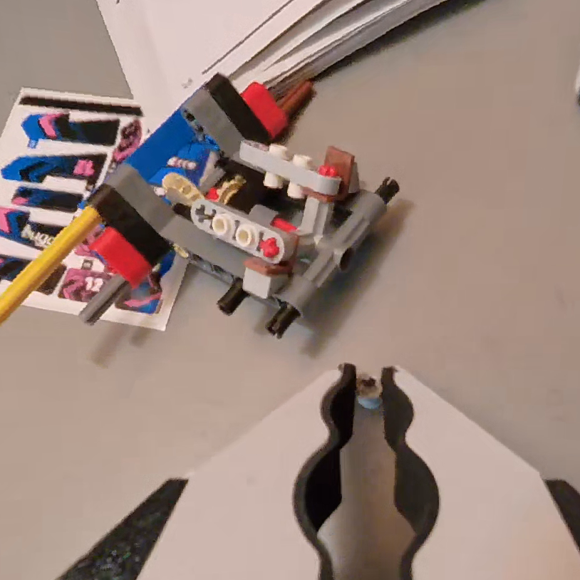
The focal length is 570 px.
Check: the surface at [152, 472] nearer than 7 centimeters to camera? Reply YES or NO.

NO

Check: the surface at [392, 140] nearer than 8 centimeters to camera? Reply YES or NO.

NO

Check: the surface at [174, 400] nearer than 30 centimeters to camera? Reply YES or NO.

YES

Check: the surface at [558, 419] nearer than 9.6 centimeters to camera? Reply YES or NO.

NO

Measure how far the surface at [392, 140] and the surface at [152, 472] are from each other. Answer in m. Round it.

0.12 meters

